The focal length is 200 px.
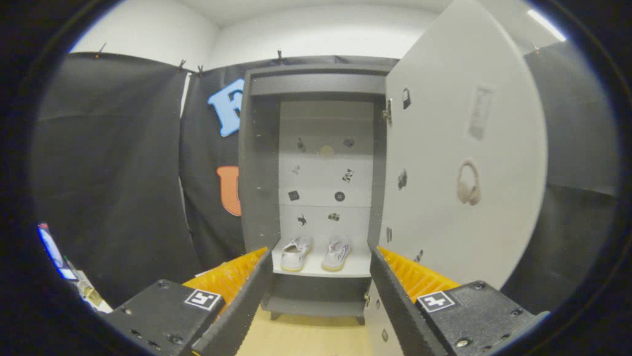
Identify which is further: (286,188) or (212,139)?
(212,139)

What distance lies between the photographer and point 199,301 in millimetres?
63

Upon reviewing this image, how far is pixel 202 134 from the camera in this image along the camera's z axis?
987mm

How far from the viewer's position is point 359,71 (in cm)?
42.2

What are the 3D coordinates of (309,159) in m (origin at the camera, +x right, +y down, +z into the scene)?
(-0.023, -0.076, 0.713)

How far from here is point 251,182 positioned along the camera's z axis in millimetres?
505

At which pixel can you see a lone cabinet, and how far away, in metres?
[259,165], 0.558 metres

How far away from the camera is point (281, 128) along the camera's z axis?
0.708 meters

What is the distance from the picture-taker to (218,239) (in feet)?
3.328

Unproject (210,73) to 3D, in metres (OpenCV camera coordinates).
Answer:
(-0.685, -0.761, 0.969)

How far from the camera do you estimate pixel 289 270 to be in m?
0.492

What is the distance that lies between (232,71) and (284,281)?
4.280 feet

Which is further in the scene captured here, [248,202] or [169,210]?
[169,210]

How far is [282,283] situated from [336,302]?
0.229m

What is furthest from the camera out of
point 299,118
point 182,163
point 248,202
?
point 182,163

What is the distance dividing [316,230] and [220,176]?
62.3 centimetres

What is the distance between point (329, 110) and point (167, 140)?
93.6cm

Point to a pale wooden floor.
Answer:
(302, 343)

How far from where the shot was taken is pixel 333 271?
0.517 m
